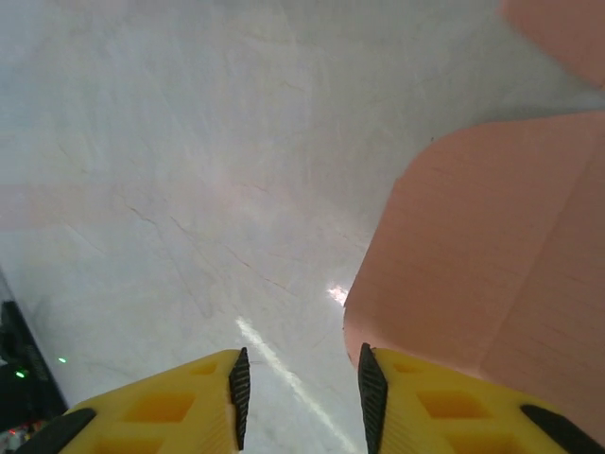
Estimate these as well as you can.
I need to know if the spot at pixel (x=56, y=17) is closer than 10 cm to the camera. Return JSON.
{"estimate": false}
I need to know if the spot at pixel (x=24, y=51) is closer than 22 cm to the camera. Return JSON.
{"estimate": false}
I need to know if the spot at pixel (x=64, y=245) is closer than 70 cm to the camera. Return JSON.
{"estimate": true}
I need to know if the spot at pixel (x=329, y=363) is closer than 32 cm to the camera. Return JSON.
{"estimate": true}
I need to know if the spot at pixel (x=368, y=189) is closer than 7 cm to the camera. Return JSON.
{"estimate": false}
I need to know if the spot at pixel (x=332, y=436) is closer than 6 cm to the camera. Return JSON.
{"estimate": false}
